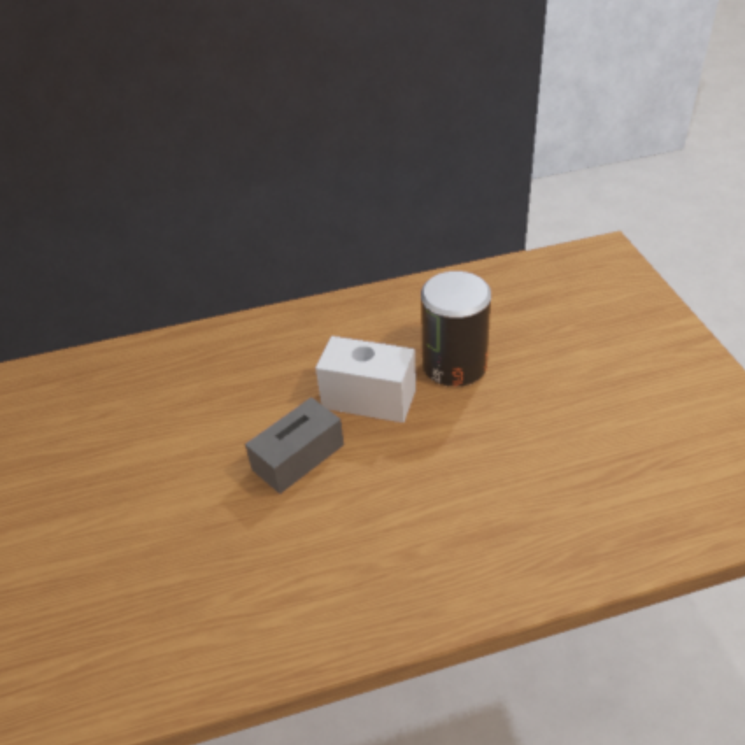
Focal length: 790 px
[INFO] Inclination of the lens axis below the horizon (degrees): 44°
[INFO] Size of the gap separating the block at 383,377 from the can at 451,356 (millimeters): 20mm
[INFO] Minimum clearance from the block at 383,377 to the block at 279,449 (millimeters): 23mm
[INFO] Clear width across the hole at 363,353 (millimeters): 25mm
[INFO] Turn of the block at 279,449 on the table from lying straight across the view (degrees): 44°
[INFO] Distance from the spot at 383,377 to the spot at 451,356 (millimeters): 83mm
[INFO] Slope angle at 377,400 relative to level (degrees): 90°
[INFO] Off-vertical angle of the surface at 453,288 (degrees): 90°
